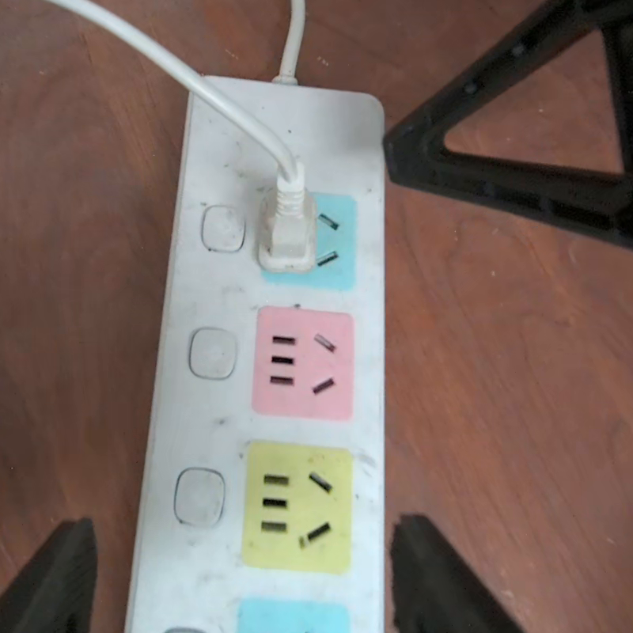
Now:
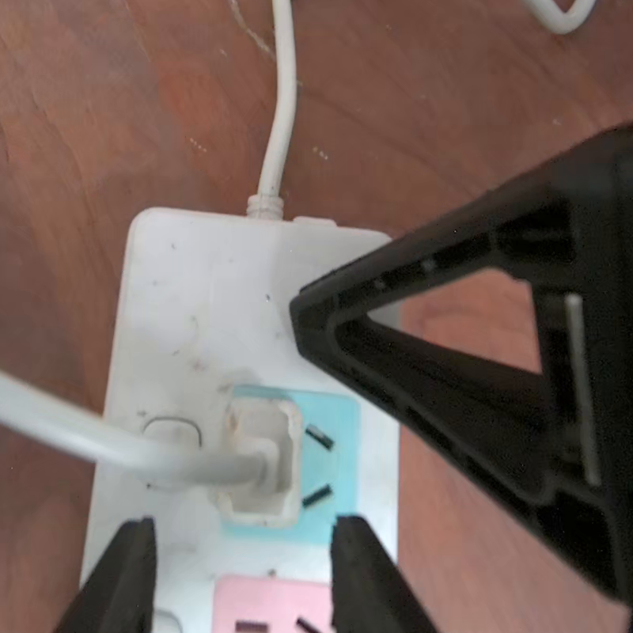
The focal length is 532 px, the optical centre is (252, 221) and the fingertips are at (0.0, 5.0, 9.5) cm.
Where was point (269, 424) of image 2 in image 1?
[297, 205]
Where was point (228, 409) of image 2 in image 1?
[264, 201]
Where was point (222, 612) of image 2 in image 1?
[263, 330]
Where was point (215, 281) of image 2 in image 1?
[253, 120]
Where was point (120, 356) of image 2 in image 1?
[186, 168]
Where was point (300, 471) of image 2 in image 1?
[315, 237]
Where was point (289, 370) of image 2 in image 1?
[306, 176]
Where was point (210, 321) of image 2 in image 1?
[249, 146]
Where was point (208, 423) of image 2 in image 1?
[249, 211]
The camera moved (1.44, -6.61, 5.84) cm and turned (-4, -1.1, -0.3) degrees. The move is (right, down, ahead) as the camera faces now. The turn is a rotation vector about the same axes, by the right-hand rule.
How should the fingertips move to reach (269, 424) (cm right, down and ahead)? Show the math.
Match in image 1: (297, 205)
Lens distortion: small
With the camera's turn undone = (297, 205) rotated by (4, 1.1, 0.3) degrees = (308, 168)
Disparity in y = 168 − 424 = -256 px
Pixels from centre = 168 − 221 = -53 px
Depth = (focal length × move down − pixels from centre × move ahead) ÷ disparity = (532 × (-6.61) − (-53) × 5.84) ÷ (-256) = (-3516.52 − (-309.52)) ÷ (-256) = -3207 ÷ (-256) = 12.5 cm
Right of the camera ≈ 0.4 cm
Down from the camera ≈ 4.5 cm
From the fingertips = (right, down, depth) − fingertips = (0.4, 4.5, 12.5) − (0.0, 5.0, 9.5) = (0.4, -0.5, 3.0) cm
Would the fingertips close on that exact spot? no
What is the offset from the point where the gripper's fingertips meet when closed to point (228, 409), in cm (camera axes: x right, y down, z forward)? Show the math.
Match in image 1: (264, 201)
Lens distortion: small
With the camera's turn undone = (264, 201) rotated by (4, 1.1, 0.3) degrees = (275, 164)
Disparity in y = 164 − 409 = -245 px
Pixels from centre = 164 − 221 = -57 px
Depth = (focal length × move down − pixels from centre × move ahead) ÷ disparity = (532 × (-6.61) − (-57) × 5.84) ÷ (-245) = (-3516.52 − (-332.88)) ÷ (-245) = -3183.64 ÷ (-245) = 13.0 cm
Right of the camera ≈ -0.6 cm
Down from the camera ≈ 4.3 cm
From the fingertips = (right, down, depth) − fingertips = (-0.6, 4.3, 13.0) − (0.0, 5.0, 9.5) = (-0.6, -0.7, 3.5) cm
Would the fingertips close on that exact spot? no
